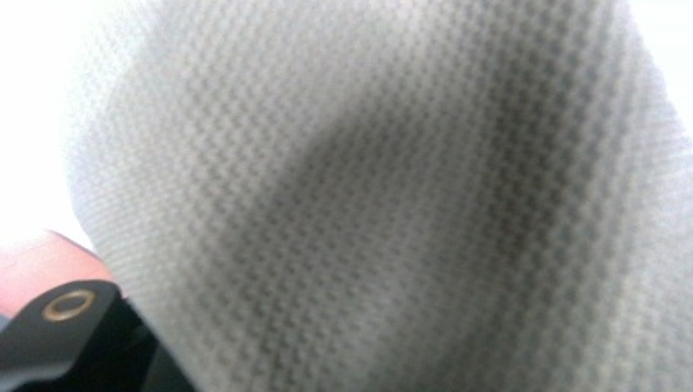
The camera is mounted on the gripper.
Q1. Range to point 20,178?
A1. ~8.7 inches

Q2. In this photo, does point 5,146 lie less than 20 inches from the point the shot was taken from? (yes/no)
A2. Yes

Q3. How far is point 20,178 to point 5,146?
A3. ~0.8 inches

